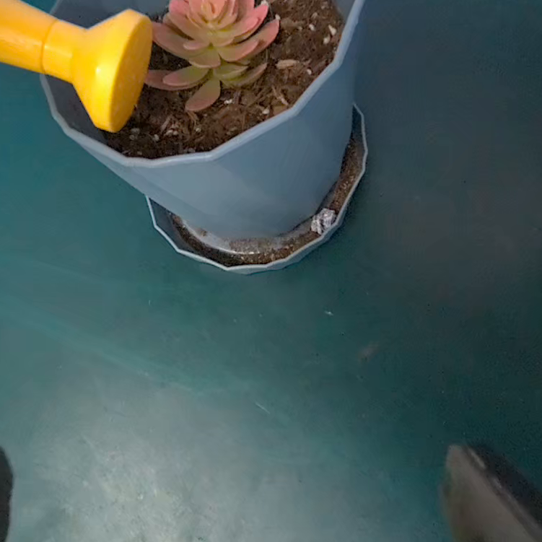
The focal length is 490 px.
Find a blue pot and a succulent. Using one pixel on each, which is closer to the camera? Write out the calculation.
Blue pot: at (239, 190), depth: about 20.1 cm
Succulent: at (211, 30), depth: about 22.4 cm
Compare the depths: 20.1 < 22.4
Closer to the camera: blue pot
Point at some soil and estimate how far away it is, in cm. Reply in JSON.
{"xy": [162, 130], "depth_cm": 23.2}
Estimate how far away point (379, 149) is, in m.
0.292
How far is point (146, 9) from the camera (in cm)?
25.9
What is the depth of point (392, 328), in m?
0.251
